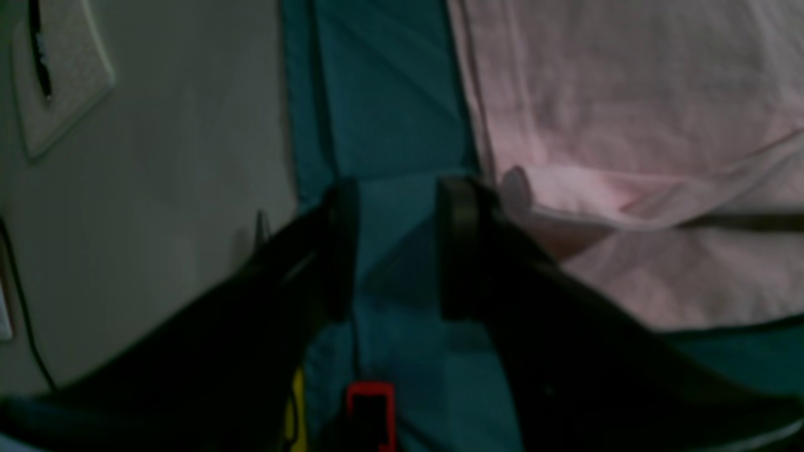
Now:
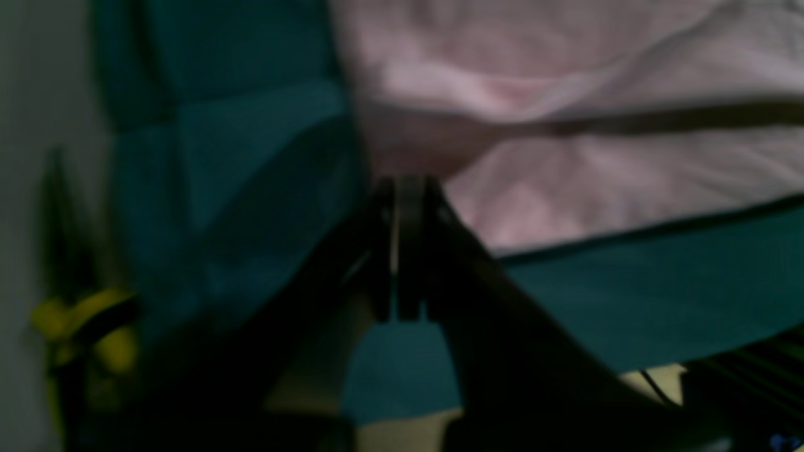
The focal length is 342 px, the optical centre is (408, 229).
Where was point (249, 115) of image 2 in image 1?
[399, 194]
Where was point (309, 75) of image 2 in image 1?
[451, 165]
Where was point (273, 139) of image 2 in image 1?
[417, 214]
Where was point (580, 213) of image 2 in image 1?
[704, 303]
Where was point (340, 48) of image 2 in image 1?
[478, 144]
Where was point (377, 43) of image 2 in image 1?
[509, 141]
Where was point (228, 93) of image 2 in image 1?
[385, 176]
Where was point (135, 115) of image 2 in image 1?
[314, 189]
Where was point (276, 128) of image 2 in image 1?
[420, 205]
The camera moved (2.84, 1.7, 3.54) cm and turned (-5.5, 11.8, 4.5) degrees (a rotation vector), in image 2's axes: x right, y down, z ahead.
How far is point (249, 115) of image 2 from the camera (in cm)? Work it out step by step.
In image 1: (399, 194)
Lens distortion: small
Without the rotation = (399, 194) rotated by (5.5, -11.8, -4.5) degrees = (322, 163)
Disparity in x = 322 - 249 = 73 px
Pixels from centre = 322 - 408 = -86 px
Depth = (focal length × move right - pixels from centre × move ahead) / disparity = (342 × 2.84 - (-86) × 3.54) / 73 = (971.28 - (-304.44)) / 73 = 1275.72 / 73 = 17.5 cm
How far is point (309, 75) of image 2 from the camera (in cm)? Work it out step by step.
In image 1: (451, 165)
Lens distortion: small
Without the rotation = (451, 165) rotated by (5.5, -11.8, -4.5) degrees = (374, 130)
Disparity in x = 374 - 309 = 65 px
Pixels from centre = 374 - 408 = -34 px
Depth = (focal length × move right - pixels from centre × move ahead) / disparity = (342 × 2.84 - (-34) × 3.54) / 65 = (971.28 - (-120.36)) / 65 = 1091.64 / 65 = 16.8 cm
